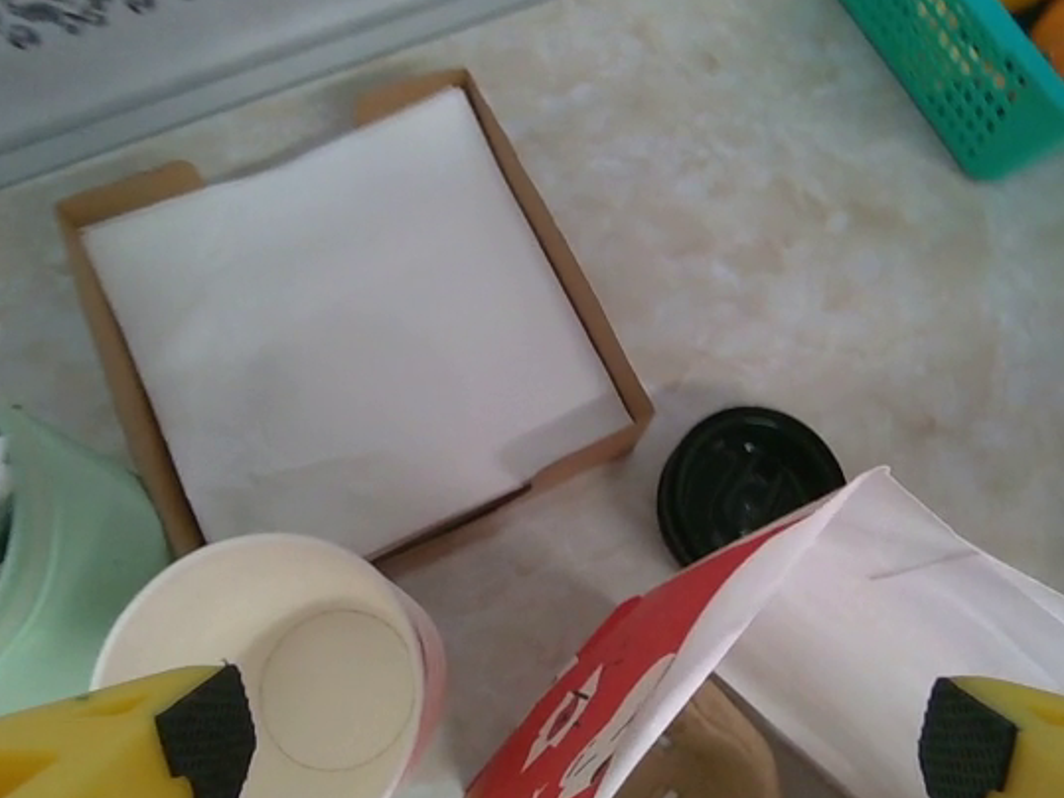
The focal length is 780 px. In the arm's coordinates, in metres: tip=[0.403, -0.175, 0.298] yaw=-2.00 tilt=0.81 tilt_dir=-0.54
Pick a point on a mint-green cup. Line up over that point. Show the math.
Mint-green cup: pixel (42, 559)
Spot straight below the gripper: (512, 710)
Gap right in the picture: about -0.142 m
Gap up in the picture: about 0.039 m
Picture right, in the arm's axes = (cos(yaw), sin(yaw)) = (cos(-2.00), sin(-2.00)) = (-0.416, -0.909)
Picture up, in the arm's axes = (-sin(yaw), cos(yaw)) = (0.909, -0.416)
Move = gap right * picture right + gap up * picture up = -0.142 * (-0.416, -0.909) + 0.039 * (0.909, -0.416) = (0.095, 0.113) m
Goal = tip + move = (0.403, -0.175) + (0.095, 0.113) = (0.498, -0.062) m
Distance to move = sqrt(0.095^2 + 0.113^2) = 0.148 m
Lined up to begin with (within 0.02 m)? 0.148 >= 0.02, so no
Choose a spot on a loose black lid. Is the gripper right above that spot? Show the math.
Loose black lid: pixel (749, 480)
Spot straight below the gripper: (512, 710)
Gap right in the picture: about 0.111 m
Gap up in the picture: about 0.106 m
Picture right, in the arm's axes = (cos(yaw), sin(yaw)) = (cos(-2.00), sin(-2.00)) = (-0.416, -0.909)
Picture up, in the arm's axes = (-sin(yaw), cos(yaw)) = (0.909, -0.416)
Move = gap right * picture right + gap up * picture up = 0.111 * (-0.416, -0.909) + 0.106 * (0.909, -0.416) = (0.050, -0.145) m
Goal = tip + move = (0.403, -0.175) + (0.050, -0.145) = (0.453, -0.320) m
Distance to move = sqrt(0.050^2 + (-0.145)^2) = 0.153 m
Lined up (within 0.02 m)? 0.153 >= 0.02, so no
